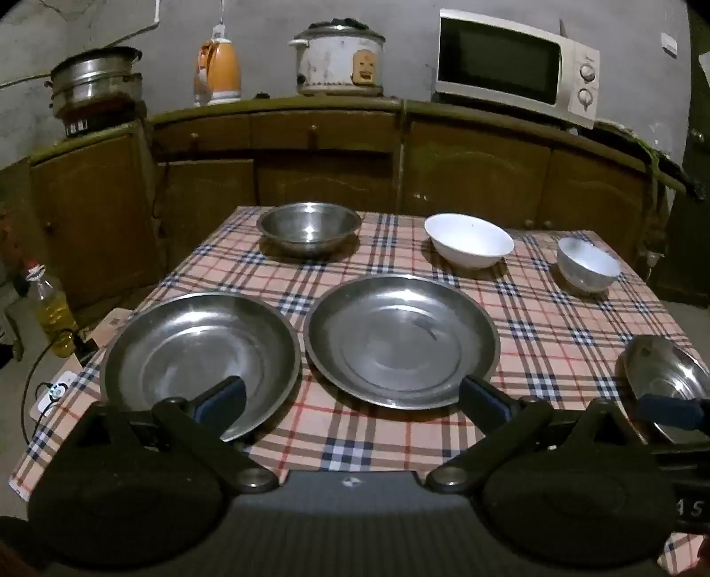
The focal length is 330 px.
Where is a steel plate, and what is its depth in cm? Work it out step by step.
Position in the image: (398, 341)
Edge pixels: (305, 325), (498, 357)
Size in pixels = √((498 - 305)² + (357 - 325)²) = 196 px
True size ≈ 20.8 cm
Distance = focal length × true size / size in pixels = 330 × 20.8 / 196 = 35.0 cm
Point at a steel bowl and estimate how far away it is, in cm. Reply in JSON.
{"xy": [306, 229], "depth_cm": 56.9}
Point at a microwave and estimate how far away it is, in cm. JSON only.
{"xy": [499, 61], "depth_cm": 62.0}
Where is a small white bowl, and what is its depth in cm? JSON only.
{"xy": [577, 251], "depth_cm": 50.9}
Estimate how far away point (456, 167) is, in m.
0.738
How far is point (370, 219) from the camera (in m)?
0.655
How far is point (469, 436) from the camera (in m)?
0.270
